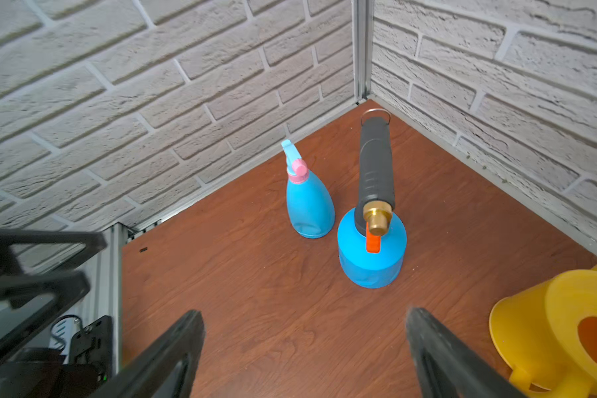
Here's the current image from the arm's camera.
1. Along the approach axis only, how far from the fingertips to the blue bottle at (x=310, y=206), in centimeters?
Around 24.9 cm forward.
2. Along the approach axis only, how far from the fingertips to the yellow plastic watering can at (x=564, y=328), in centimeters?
Around 6.9 cm forward.
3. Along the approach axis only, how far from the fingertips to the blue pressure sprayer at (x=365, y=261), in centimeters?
Around 15.7 cm forward.
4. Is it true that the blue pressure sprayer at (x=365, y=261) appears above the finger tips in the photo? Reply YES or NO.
YES.
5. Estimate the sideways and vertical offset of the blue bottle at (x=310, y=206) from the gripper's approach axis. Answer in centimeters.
To line the gripper up with the blue bottle at (x=310, y=206) in its own frame, it should move 0.2 cm to the right and 8.6 cm down.
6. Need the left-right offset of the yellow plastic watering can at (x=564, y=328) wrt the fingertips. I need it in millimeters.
Estimate: 230 mm to the right.
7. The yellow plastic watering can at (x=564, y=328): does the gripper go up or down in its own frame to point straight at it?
You'd move down.
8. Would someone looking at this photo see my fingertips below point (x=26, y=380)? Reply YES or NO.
NO.
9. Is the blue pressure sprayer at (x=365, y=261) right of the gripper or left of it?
I'm going with right.
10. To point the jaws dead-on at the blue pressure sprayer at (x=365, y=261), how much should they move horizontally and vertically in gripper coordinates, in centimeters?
Shift 7.3 cm to the right and 11.0 cm down.
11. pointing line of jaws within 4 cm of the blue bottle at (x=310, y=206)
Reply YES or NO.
NO
